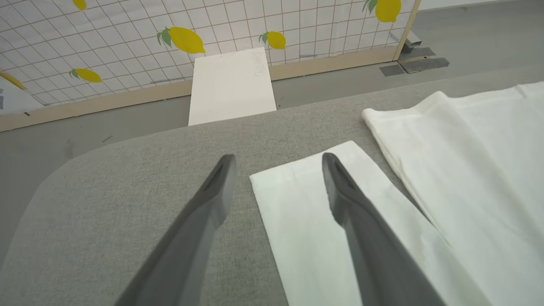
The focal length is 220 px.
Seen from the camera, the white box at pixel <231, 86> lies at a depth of 57.9 cm.
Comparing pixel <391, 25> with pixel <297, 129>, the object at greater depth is pixel <391, 25>.
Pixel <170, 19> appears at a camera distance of 54.5 cm.
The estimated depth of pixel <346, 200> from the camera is 7.9 cm.
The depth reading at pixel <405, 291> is 5.1 cm.
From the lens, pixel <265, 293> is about 14.6 cm away.
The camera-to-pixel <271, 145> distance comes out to 21.5 cm.
